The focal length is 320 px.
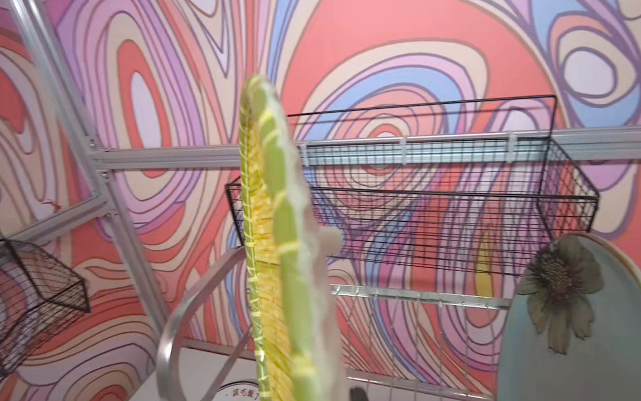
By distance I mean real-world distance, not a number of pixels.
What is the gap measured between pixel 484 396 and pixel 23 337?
84.5 centimetres

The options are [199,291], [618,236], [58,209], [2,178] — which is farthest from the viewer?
[58,209]

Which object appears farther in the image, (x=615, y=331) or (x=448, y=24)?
(x=448, y=24)

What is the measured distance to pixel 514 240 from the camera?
18.75 inches

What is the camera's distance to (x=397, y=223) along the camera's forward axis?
53.5 cm

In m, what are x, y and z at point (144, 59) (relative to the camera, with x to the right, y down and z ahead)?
(-0.303, -0.227, 0.584)

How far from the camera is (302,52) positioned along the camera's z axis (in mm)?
491

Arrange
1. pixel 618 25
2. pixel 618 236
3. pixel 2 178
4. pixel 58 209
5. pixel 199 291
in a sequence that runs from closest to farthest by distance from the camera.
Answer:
pixel 199 291
pixel 618 25
pixel 618 236
pixel 2 178
pixel 58 209

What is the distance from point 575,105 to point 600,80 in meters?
0.033

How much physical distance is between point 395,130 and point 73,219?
2.045ft

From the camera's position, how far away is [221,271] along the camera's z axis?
30.5 centimetres

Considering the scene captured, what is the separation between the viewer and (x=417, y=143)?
428 millimetres

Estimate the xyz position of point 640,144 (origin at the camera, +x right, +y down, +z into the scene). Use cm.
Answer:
(36.2, -5.9, 34.9)

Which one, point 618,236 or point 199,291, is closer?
point 199,291

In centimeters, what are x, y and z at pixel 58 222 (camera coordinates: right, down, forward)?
(-48.4, 4.0, 61.1)

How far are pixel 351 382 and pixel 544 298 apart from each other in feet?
1.641

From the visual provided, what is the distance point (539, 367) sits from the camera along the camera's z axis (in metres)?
0.237

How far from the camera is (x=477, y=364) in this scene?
0.571 m

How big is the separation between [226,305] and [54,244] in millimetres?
347

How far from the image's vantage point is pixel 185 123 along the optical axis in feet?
1.979

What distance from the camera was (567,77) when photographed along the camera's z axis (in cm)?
38.8

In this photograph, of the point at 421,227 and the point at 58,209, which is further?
the point at 58,209

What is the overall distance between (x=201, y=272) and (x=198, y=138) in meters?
0.296
